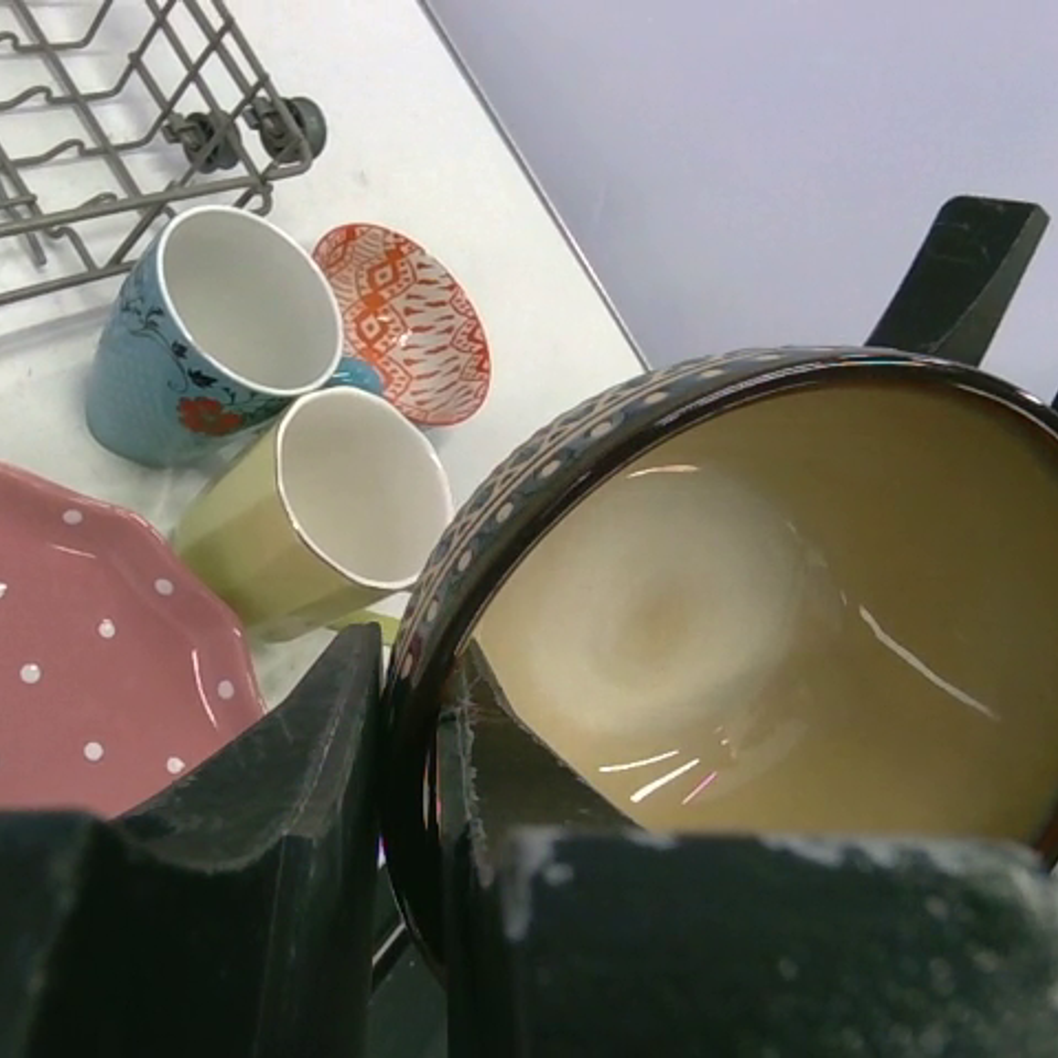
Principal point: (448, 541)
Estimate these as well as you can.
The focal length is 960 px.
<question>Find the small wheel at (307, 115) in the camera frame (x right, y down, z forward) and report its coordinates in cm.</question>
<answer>(-6.7, -20.0, 44.8)</answer>
